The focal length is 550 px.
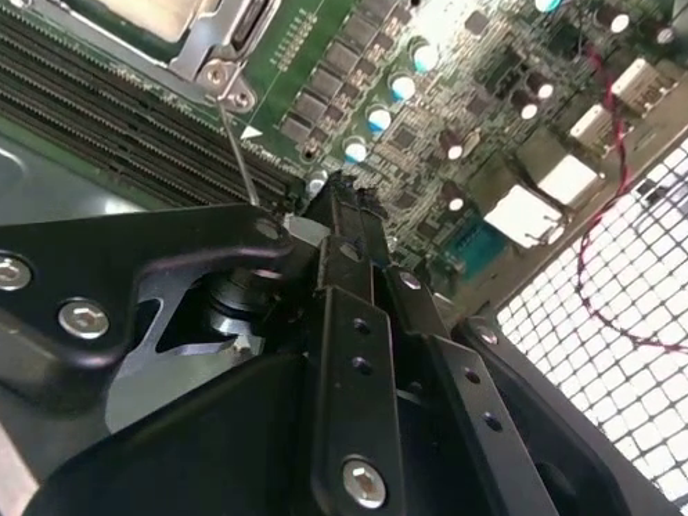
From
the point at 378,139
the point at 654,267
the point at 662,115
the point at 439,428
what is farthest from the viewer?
the point at 378,139

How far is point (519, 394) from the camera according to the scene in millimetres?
106

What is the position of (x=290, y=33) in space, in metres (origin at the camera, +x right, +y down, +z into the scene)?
(-0.018, -0.076, 0.184)

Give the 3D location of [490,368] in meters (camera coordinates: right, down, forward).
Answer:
(0.029, 0.022, 0.110)

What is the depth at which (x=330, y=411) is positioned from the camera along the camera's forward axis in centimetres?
7.1

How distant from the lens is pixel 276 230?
11.3 cm

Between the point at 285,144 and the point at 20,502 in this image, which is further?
the point at 285,144

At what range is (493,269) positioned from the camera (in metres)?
0.220

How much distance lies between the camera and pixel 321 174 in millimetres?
213

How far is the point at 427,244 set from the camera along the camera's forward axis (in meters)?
0.234

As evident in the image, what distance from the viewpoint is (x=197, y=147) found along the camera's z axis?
20.6 centimetres

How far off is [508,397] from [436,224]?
12.9 cm

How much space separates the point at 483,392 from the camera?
0.091 m

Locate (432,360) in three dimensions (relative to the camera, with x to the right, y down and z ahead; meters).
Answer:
(0.015, 0.018, 0.096)

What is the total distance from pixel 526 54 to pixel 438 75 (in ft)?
0.099

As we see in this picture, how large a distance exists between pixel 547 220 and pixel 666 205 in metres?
0.038

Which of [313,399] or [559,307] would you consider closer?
[313,399]

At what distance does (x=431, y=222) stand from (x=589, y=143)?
0.214 ft

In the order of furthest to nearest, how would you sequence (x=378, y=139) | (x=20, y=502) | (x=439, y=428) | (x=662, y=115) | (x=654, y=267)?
(x=378, y=139), (x=662, y=115), (x=654, y=267), (x=439, y=428), (x=20, y=502)

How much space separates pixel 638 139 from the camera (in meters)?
0.184

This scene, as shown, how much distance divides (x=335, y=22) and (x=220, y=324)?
121 millimetres

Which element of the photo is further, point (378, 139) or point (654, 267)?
point (378, 139)

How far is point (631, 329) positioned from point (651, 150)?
0.199 feet
